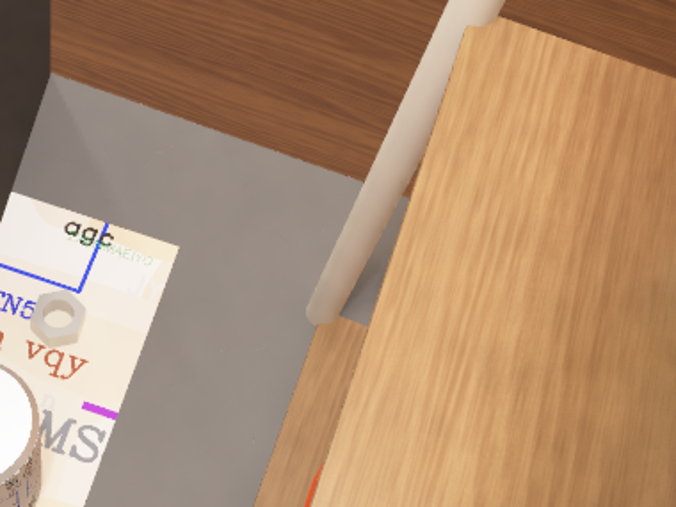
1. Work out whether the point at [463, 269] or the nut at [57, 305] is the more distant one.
the nut at [57, 305]
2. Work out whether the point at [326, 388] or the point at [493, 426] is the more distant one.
the point at [326, 388]
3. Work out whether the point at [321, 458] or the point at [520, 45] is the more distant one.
the point at [321, 458]
